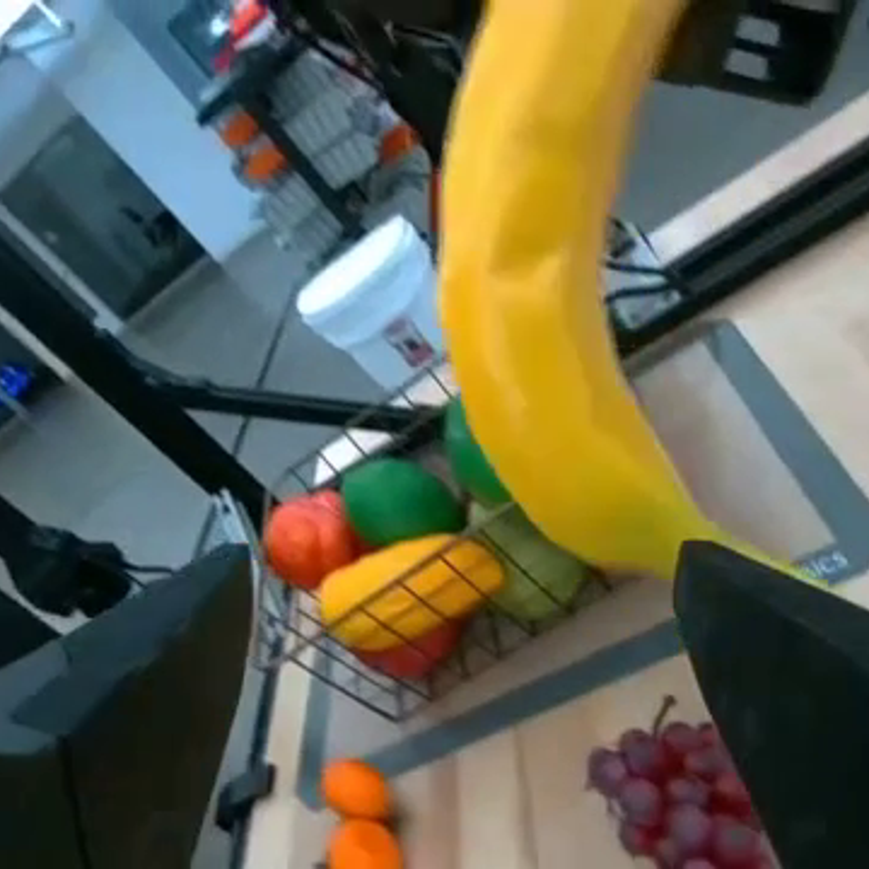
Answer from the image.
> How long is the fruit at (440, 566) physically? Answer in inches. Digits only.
4.3
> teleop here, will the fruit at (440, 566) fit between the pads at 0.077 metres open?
yes
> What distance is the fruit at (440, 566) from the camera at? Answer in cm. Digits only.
45.8
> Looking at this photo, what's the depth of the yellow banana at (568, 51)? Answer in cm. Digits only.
13.7
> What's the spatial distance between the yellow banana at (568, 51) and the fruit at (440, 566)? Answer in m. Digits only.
0.351
